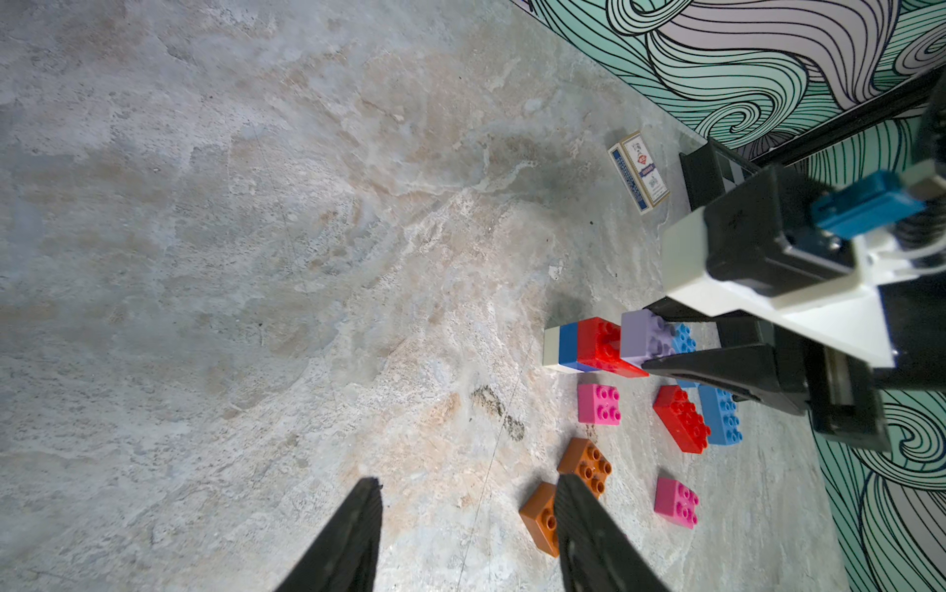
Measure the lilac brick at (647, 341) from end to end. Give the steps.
True size ≈ 3.4 cm
Opposite edges: (646, 309), (648, 360)
Apparent size = √((648 − 646)² + (360 − 309)²) = 51 px
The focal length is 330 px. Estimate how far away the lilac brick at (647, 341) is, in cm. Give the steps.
Distance = focal length × true size ÷ apparent size = 330 × 3.4 ÷ 51 = 22.0 cm
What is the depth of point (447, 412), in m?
0.241
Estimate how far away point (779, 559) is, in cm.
42.8
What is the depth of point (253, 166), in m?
0.214
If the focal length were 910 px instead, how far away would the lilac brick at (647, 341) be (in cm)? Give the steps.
Distance = focal length × true size ÷ apparent size = 910 × 3.4 ÷ 51 = 60.7 cm
